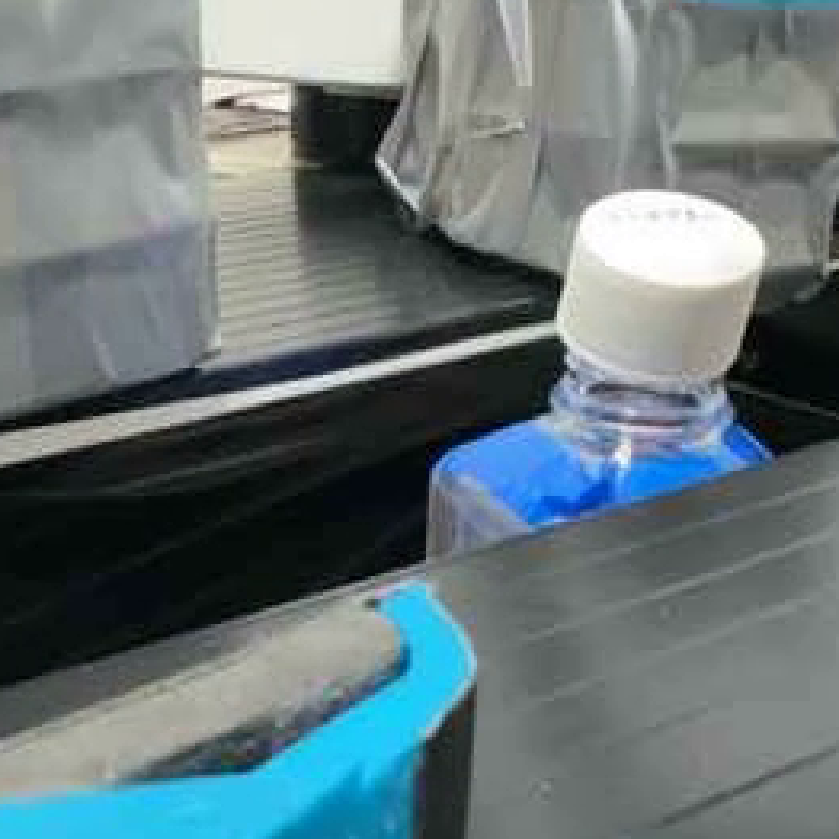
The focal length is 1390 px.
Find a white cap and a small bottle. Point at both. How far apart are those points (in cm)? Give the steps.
White cap: at (667, 264), depth ≈ 27.5 cm
Small bottle: at (638, 424), depth ≈ 29.9 cm
Difference in the image plane ≈ 3.1 cm
Depth difference = 29.9 - 27.5 = 2.4 cm
Straight-line distance = sqrt(difference in the image plane^2 + depth difference^2) = sqrt(3.1^2 + 2.4^2) = 3.9 cm
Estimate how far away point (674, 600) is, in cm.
22.7
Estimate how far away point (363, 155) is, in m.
0.616
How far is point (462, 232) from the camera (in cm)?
44.2
